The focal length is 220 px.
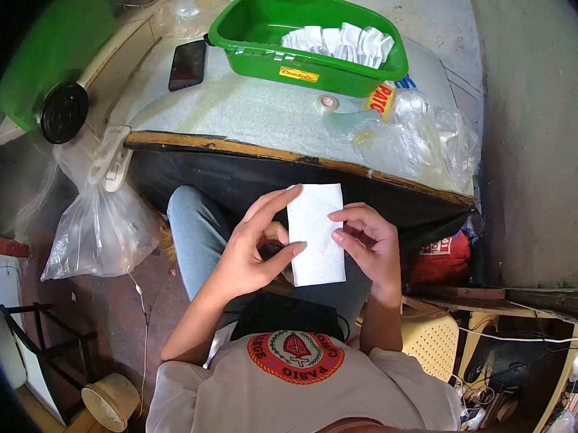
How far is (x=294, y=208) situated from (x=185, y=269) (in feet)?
1.141

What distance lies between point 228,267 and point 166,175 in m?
0.370

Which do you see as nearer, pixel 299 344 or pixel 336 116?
pixel 299 344

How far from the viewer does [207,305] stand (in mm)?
261

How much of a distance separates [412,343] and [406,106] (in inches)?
24.67

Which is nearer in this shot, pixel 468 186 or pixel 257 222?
pixel 257 222

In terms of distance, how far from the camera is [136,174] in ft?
1.627

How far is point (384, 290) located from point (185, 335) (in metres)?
0.303

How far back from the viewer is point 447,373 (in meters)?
0.456

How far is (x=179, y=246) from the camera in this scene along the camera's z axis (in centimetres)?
47.8

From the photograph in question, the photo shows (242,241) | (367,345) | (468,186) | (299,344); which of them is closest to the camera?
(242,241)

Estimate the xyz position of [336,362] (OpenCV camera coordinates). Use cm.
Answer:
(6.1, 20.2, 25.3)

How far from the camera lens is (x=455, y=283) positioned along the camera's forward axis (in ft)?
3.078

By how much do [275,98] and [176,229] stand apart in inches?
14.38

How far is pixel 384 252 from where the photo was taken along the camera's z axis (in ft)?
0.856

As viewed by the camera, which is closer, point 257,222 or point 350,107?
point 257,222

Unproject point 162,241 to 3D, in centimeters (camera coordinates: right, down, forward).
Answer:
(-62.8, 11.7, 96.5)

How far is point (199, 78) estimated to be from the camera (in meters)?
0.389

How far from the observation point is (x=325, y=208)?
10.80 inches

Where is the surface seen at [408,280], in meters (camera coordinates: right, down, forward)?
(0.681, 0.367, 1.101)

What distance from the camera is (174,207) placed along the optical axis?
48.5 cm

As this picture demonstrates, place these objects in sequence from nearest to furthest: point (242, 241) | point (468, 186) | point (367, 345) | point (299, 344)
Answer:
point (242, 241)
point (299, 344)
point (367, 345)
point (468, 186)

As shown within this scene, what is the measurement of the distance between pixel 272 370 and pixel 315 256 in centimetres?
16.0
